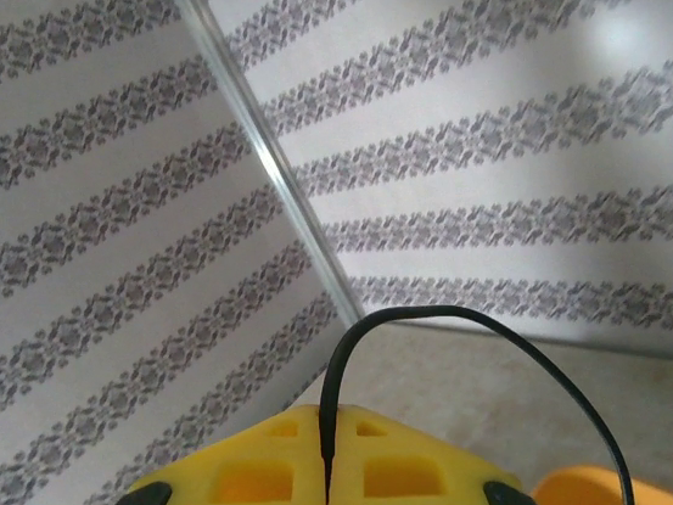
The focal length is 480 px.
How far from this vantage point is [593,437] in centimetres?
57.7

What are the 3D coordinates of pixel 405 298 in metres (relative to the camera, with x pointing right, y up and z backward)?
(0.136, -0.091, -0.953)

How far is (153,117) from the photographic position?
32.08 inches

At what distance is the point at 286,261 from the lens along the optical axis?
0.990 meters

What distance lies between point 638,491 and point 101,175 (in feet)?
2.666

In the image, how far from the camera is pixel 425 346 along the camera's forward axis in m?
0.888

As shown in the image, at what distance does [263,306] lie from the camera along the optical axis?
3.132ft

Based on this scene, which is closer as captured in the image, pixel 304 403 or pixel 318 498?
pixel 318 498

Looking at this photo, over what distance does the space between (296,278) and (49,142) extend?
51.2 cm

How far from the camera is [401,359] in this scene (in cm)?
88.3

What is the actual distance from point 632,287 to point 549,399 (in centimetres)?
18.2

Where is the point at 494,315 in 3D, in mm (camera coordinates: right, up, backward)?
(267, -107, -818)

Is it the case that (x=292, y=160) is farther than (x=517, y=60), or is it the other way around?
(x=292, y=160)

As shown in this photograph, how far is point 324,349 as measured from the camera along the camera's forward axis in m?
1.051

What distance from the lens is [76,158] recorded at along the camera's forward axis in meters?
0.735

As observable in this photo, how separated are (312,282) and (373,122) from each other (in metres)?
0.399

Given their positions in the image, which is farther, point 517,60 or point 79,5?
point 79,5
